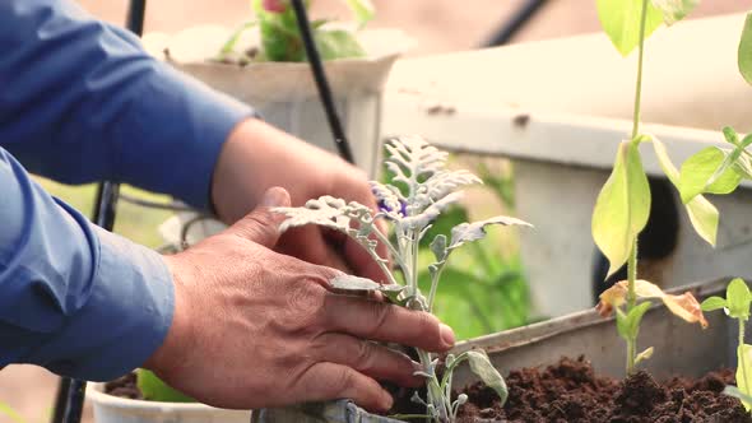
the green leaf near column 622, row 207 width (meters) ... 0.03
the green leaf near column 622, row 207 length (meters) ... 0.08
